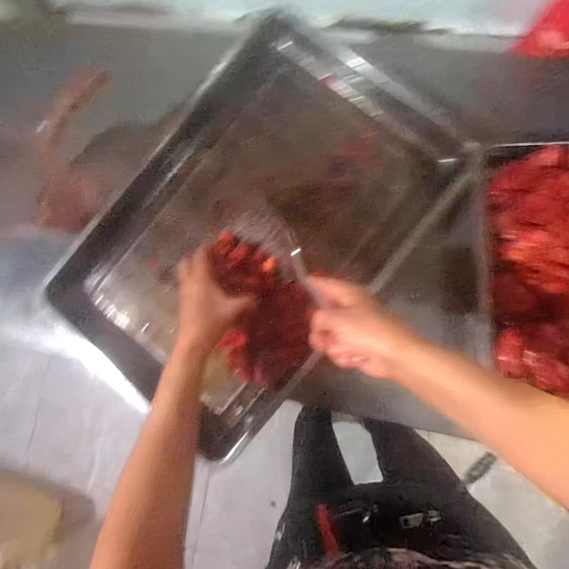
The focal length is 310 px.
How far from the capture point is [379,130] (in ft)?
1.566

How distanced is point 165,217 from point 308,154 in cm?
25.9

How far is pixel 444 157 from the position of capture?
17.44 inches

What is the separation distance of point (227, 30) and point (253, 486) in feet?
4.957

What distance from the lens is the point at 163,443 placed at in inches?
12.35

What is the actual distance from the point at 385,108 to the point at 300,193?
0.579ft

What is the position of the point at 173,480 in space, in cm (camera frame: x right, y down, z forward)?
(-11.0, 19.3, 31.3)

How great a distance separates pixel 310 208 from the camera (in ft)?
1.604

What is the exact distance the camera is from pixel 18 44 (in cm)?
79.8

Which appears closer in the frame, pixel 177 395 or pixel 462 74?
pixel 177 395

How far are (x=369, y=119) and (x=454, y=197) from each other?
0.177 metres

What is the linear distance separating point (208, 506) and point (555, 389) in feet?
4.378

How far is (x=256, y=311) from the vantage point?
445 millimetres

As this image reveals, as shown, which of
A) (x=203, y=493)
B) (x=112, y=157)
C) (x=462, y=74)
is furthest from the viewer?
(x=203, y=493)

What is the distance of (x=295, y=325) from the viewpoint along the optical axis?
464 millimetres

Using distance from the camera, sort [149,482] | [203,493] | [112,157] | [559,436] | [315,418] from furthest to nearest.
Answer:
[203,493], [315,418], [112,157], [149,482], [559,436]

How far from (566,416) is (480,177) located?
0.311 m

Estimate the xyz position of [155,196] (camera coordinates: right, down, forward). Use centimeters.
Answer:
(-21.4, -14.6, 50.9)

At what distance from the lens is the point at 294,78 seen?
496mm

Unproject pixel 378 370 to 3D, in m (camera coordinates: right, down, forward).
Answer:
(0.089, 0.082, 0.303)

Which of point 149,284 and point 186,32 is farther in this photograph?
point 186,32

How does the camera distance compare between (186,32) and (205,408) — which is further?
(186,32)

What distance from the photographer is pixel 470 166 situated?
1.406 ft
